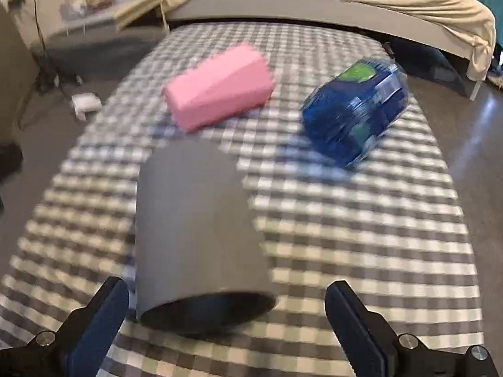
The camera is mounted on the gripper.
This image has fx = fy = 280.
Q: The grey cup located at (x=201, y=261) is the goal; which way does the pink block located at (x=234, y=82) move relative to the camera: farther or closer?
A: closer
Q: To bring the pink block located at (x=234, y=82) to the blue can-like container located at (x=346, y=115), is the motion to the right or to the left in the image?
A: right
Q: Would the robot find the grey cup located at (x=201, y=261) narrow enough for its fingers, which open to 10 cm? Yes or no?
A: yes
Q: Is the grey cup located at (x=201, y=261) found to the left or right of the blue can-like container located at (x=346, y=115) in this wrist-cam image?
A: left
Q: which direction in depth does the grey cup located at (x=201, y=261) travel to get to the blue can-like container located at (x=346, y=115): farther from the camera or closer to it?
A: farther
